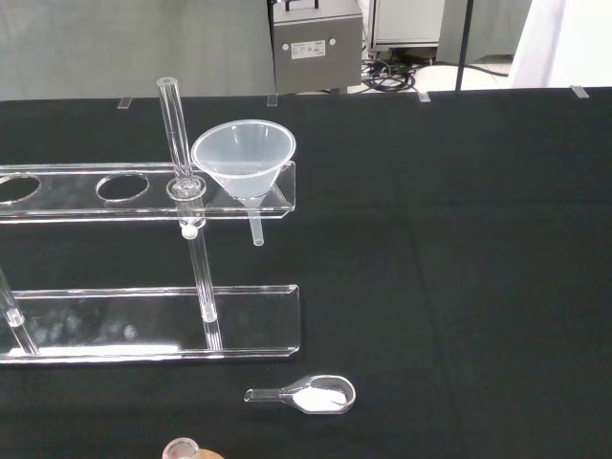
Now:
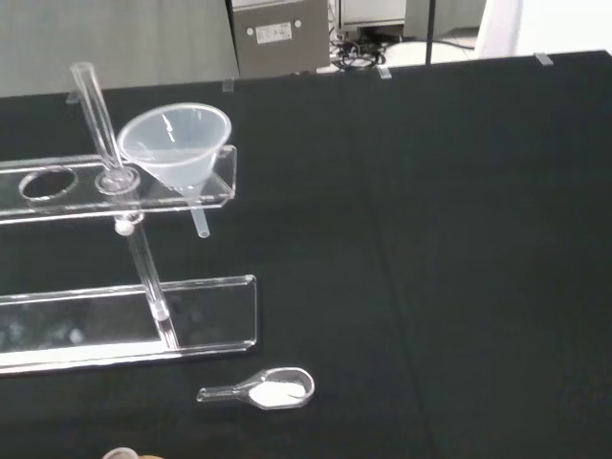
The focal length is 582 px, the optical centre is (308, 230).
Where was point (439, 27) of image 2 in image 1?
[471, 52]
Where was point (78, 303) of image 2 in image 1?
[132, 301]
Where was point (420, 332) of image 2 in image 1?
[457, 349]
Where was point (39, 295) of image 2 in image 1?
[95, 290]
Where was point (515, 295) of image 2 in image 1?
[550, 320]
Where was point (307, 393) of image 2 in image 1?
[348, 401]
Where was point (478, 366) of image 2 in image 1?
[513, 386]
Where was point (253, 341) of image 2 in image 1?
[296, 348]
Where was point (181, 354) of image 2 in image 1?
[227, 355]
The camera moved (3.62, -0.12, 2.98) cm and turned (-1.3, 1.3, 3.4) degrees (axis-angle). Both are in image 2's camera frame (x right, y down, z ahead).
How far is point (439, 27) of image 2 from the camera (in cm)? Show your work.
Same point in image 1: (471, 52)
Lens distortion: small
Without the rotation = (471, 52) rotated by (1.3, -1.3, -3.4) degrees = (447, 30)
Parallax in x = 447 − 439 = 8 px, too small to triangulate
Depth by eye ≈ 206.9 cm
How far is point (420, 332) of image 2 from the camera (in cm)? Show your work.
Same point in image 1: (457, 349)
Lens distortion: small
Without the rotation = (457, 349) rotated by (1.3, -1.3, -3.4) degrees = (449, 326)
Parallax in x = 449 − 420 = 29 px
Pixels from centre = 449 − 308 = 141 px
Depth = (focal length × move right − pixels from centre × move ahead) / parallax = (582 × 3.62 − 141 × 2.98) / 29 = (2106.84 − 420.18) / 29 = 1686.66 / 29 = 58.2 cm
